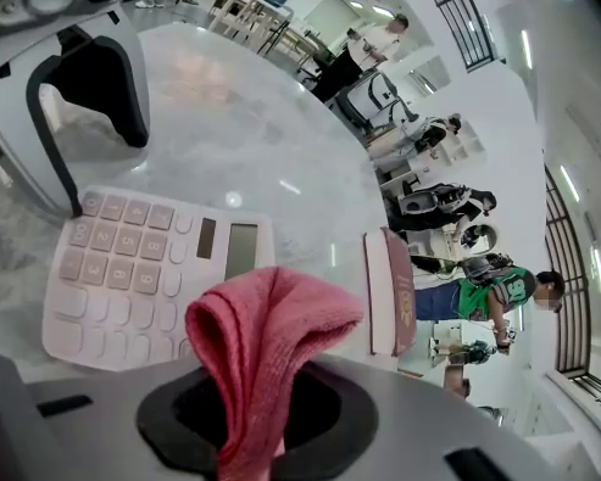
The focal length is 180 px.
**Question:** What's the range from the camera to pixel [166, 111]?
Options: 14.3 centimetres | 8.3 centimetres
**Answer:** 14.3 centimetres

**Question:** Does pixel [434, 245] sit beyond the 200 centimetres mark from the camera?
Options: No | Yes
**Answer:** Yes

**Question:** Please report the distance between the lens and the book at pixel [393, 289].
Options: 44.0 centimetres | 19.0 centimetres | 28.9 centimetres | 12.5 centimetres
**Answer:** 28.9 centimetres

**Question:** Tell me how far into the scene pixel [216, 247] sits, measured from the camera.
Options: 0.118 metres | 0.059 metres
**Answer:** 0.118 metres

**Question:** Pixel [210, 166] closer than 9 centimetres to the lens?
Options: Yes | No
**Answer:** No

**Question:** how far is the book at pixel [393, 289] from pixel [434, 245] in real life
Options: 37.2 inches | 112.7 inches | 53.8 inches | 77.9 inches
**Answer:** 112.7 inches

